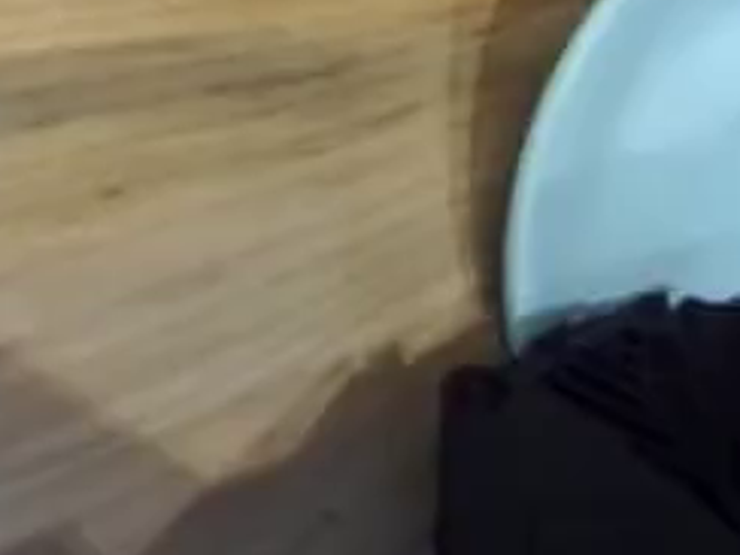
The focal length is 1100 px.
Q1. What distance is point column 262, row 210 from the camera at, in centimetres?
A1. around 14.6 centimetres

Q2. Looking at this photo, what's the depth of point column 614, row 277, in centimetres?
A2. around 19.0 centimetres

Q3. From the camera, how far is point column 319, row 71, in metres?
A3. around 0.153 metres

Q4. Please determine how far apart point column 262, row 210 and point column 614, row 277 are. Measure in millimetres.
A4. around 73 millimetres

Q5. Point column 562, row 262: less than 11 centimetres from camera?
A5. no

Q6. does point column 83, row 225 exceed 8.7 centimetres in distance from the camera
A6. yes

